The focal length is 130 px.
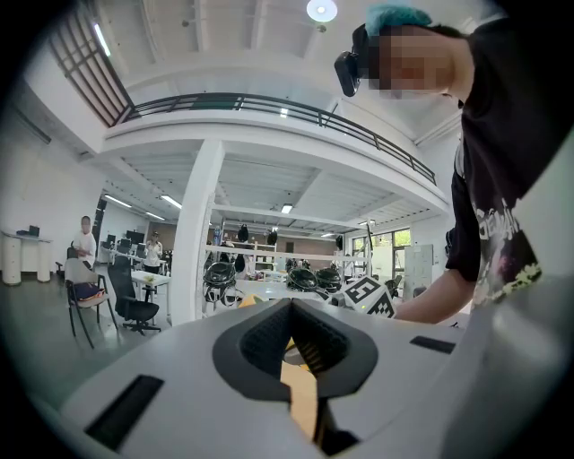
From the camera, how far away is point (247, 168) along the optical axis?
7.335ft

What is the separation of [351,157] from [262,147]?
47.85 inches

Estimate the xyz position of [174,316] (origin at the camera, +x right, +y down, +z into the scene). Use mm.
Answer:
(-1092, 795, 934)

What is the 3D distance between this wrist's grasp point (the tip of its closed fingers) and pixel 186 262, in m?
1.36

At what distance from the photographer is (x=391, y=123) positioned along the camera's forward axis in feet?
9.26

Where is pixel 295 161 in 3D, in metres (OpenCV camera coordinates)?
(0.076, -0.947, 1.701)

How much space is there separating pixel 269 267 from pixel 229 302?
516.5 cm

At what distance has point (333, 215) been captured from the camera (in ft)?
14.34

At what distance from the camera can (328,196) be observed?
10.223 ft

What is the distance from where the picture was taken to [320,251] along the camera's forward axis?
647.4 centimetres

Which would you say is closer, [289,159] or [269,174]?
[289,159]

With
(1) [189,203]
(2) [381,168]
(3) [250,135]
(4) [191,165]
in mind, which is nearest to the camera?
(1) [189,203]

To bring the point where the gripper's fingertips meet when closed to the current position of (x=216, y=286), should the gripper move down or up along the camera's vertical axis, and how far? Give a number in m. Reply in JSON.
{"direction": "down", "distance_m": 0.475}

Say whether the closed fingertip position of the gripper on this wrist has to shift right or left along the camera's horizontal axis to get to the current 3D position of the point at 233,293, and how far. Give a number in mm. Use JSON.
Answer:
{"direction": "left", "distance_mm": 554}

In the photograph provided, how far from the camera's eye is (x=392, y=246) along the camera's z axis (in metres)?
4.64

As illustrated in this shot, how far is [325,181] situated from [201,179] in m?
2.10

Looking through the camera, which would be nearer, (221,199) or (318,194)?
(318,194)

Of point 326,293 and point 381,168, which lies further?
point 381,168

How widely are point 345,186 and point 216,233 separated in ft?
8.21

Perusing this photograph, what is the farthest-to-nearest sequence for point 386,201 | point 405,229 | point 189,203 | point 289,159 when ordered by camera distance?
1. point 405,229
2. point 386,201
3. point 289,159
4. point 189,203

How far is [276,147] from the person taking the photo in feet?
4.79

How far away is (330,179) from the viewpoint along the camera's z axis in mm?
2424

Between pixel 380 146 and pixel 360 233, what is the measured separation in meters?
4.44

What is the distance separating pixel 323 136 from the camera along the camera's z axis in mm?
1532

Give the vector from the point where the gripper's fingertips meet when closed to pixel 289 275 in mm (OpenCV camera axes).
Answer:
(-15, 499, 1567)

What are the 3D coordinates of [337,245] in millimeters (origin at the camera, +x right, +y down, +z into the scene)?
(830, 225, 2279)

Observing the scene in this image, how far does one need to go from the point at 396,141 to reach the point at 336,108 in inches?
75.94
